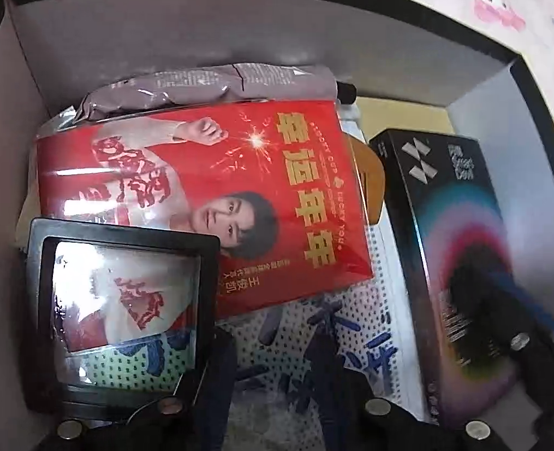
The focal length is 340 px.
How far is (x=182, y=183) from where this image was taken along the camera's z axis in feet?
0.43

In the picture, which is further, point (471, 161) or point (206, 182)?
point (471, 161)

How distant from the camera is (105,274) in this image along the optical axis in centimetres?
11.5

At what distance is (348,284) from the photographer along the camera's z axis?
0.484 ft

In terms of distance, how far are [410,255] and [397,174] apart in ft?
0.15

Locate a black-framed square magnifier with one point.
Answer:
[119, 310]

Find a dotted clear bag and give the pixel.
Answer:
(292, 337)

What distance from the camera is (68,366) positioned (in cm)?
10.2

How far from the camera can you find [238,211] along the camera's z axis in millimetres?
136

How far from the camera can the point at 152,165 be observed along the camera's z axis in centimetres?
12.6

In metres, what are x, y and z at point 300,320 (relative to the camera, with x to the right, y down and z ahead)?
(0.010, 0.040, 0.138)

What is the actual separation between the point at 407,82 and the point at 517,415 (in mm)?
236

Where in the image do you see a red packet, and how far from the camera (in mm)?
(218, 197), 134 mm

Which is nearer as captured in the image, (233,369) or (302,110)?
(233,369)

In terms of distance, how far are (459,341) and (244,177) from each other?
0.15 meters

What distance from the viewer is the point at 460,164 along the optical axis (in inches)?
7.87

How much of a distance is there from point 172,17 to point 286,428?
7.08 inches

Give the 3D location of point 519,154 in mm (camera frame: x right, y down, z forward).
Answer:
(174, -55, 191)

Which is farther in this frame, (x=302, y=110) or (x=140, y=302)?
(x=302, y=110)

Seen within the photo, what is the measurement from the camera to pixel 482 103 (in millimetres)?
213

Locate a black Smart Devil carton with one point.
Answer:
(453,250)

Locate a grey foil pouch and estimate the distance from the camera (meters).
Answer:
(207,87), 0.138 meters
